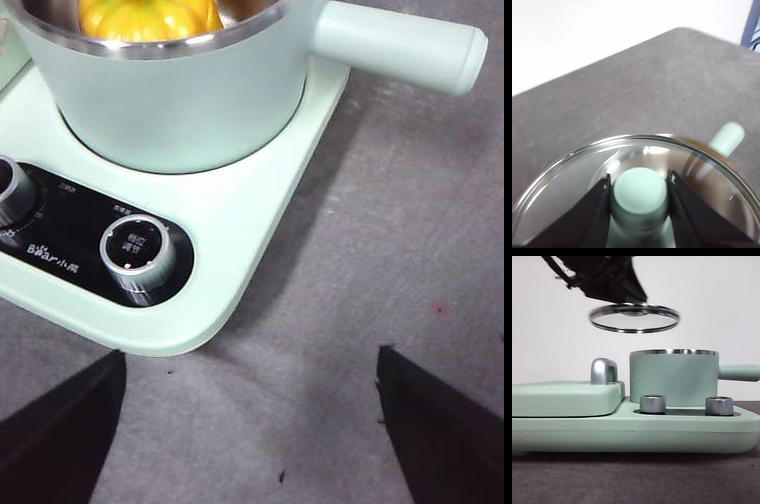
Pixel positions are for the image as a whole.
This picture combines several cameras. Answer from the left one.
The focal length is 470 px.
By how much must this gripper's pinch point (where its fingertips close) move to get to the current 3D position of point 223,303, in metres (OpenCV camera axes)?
(-0.014, -0.005, 0.106)

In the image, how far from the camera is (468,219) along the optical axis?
0.314 meters

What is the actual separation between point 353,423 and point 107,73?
21.3 centimetres

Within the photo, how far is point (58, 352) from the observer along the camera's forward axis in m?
0.275

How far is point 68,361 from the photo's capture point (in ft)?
0.895

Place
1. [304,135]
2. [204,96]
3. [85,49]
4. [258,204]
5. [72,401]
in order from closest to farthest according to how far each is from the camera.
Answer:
[72,401] < [85,49] < [204,96] < [258,204] < [304,135]

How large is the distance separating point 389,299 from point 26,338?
0.715ft

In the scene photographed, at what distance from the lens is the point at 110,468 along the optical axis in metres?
0.248

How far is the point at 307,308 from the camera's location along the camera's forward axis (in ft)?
0.942

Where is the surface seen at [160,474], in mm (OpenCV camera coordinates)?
(-48, 116, 246)

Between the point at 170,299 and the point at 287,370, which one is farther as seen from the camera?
the point at 287,370

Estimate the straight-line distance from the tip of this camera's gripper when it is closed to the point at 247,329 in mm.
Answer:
159

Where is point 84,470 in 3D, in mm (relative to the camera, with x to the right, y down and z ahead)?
(-35, 46, 99)

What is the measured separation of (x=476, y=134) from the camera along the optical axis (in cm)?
34.5

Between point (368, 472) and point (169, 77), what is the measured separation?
0.708 ft

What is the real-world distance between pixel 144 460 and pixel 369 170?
0.761 feet

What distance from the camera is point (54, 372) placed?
0.887 feet

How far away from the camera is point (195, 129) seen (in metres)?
0.236

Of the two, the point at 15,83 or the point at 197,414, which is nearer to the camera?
the point at 197,414

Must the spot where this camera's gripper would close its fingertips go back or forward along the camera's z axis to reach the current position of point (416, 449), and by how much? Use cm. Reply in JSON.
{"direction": "back", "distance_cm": 2.5}

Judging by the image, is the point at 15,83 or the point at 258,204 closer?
the point at 258,204

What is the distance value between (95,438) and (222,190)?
173 mm

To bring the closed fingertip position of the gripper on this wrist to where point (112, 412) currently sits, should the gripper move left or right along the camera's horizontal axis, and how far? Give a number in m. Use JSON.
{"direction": "left", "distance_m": 0.033}

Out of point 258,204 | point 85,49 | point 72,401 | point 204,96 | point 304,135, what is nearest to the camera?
point 72,401

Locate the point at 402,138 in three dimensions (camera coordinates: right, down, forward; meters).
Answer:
(0.109, -0.082, 0.344)

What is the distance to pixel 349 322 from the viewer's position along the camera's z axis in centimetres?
28.3

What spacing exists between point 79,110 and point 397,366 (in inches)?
8.02
